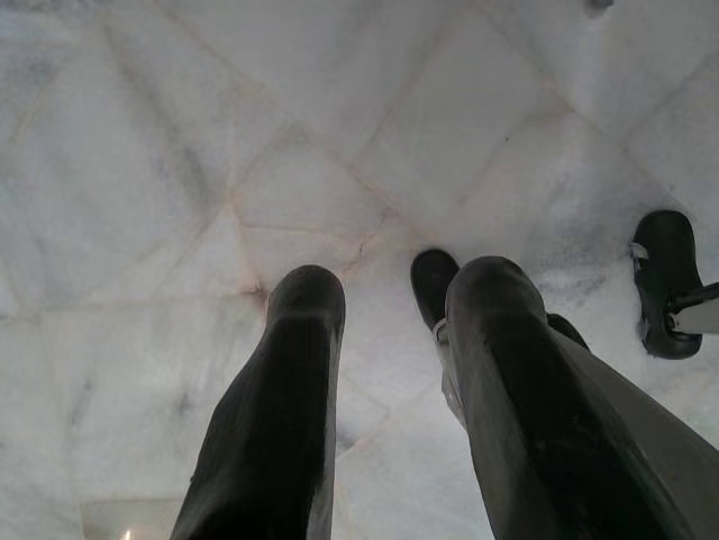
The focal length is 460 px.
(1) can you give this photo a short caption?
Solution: dark gripper fingers above black footwear
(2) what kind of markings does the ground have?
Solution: it has grey streaks and thin brownish lines running across it.
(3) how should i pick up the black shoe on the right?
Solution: grip it gently by the sides and lift it straight up, as long as nobody is wearing it.
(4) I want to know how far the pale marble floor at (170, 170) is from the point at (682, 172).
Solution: 636 millimetres
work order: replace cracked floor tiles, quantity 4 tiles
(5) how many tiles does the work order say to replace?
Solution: 4 tiles
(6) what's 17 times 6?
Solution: 102
